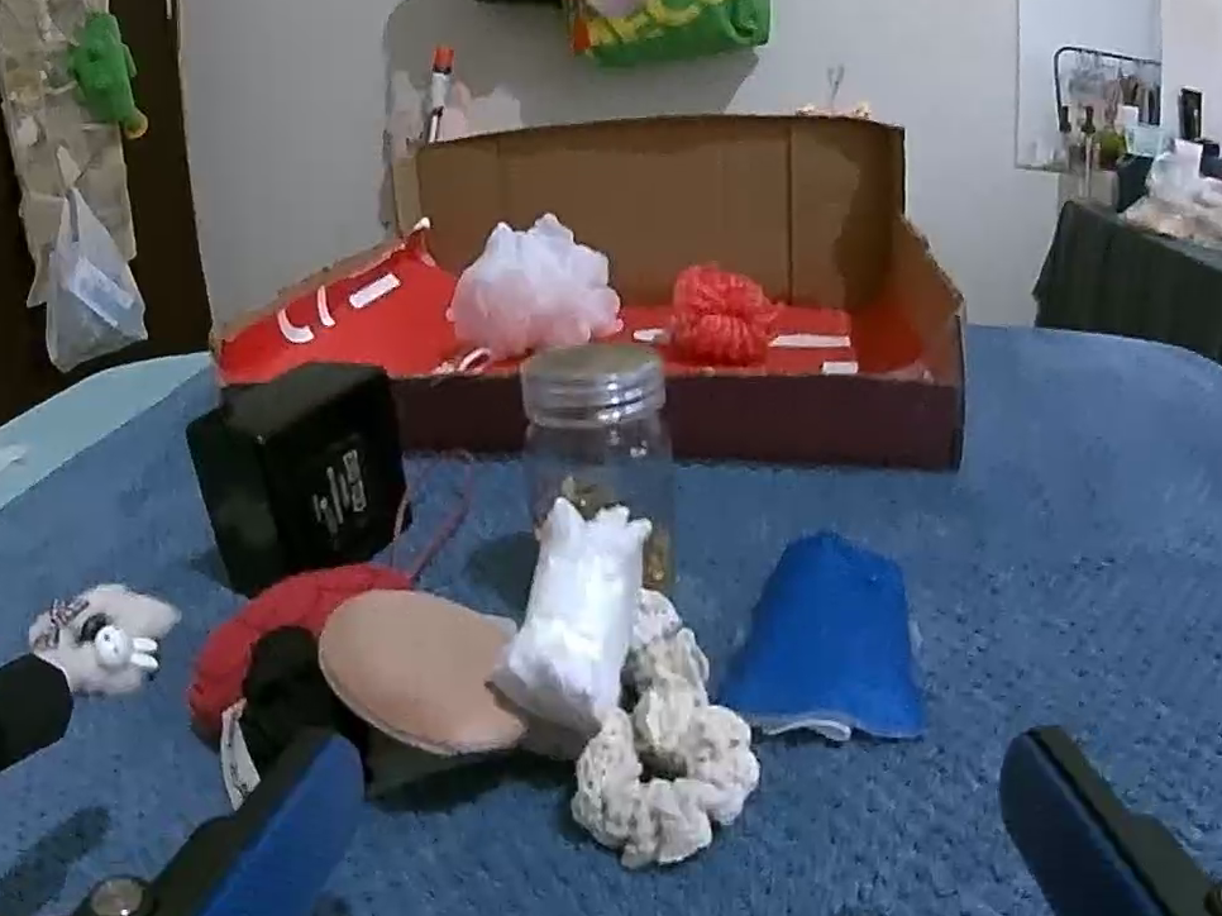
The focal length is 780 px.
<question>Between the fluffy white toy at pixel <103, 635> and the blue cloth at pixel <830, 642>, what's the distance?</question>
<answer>Just about 23.1 cm.</answer>
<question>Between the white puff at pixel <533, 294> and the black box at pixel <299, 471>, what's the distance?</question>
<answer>Just about 21.8 cm.</answer>
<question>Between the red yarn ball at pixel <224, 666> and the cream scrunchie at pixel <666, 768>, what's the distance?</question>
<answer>Just about 11.9 cm.</answer>
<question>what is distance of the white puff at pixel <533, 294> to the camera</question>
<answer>Close to 41.5 cm.</answer>
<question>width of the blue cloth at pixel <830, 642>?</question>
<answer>About 4.8 cm across.</answer>
